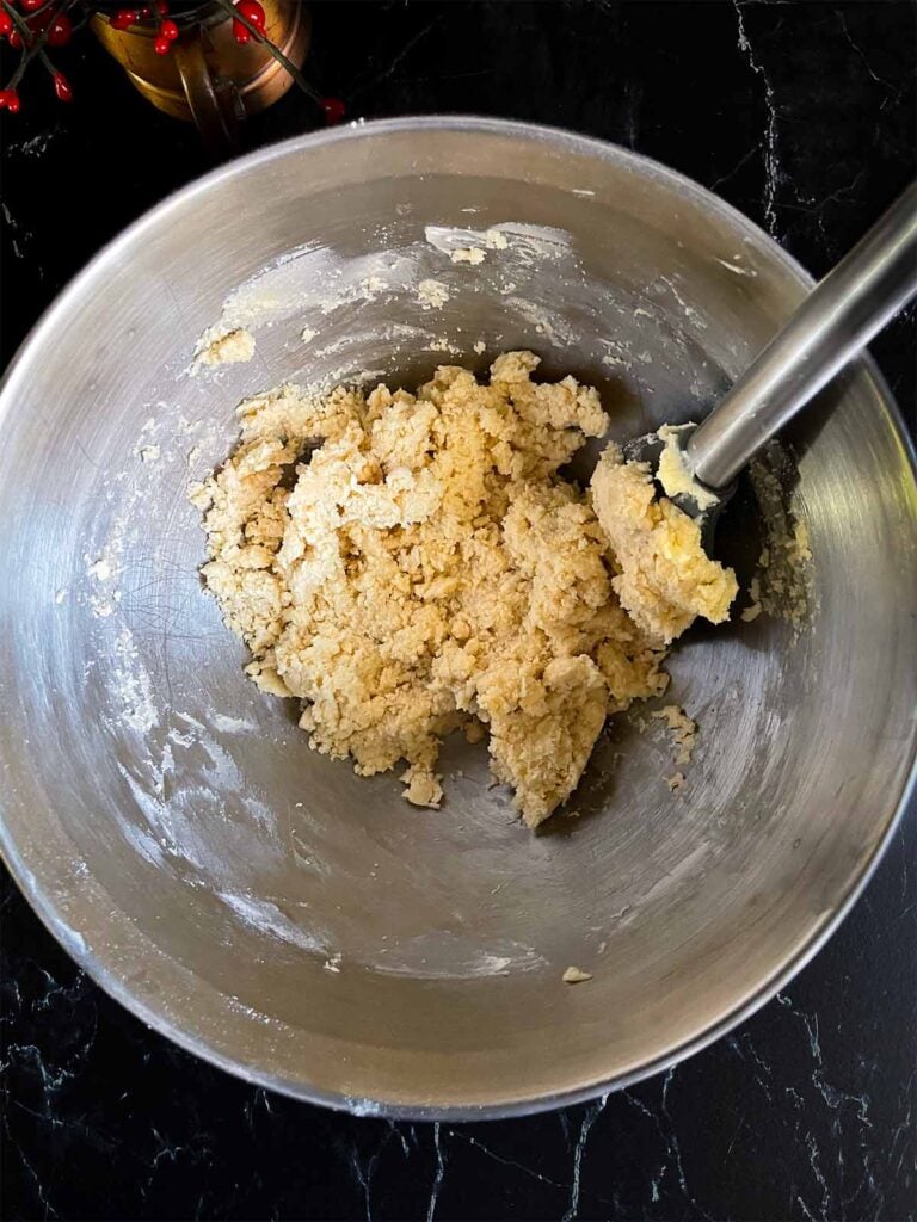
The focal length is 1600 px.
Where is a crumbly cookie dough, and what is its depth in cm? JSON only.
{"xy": [438, 575], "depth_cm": 49.0}
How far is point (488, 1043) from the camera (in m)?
0.444
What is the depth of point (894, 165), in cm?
51.8
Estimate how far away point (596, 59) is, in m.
0.519
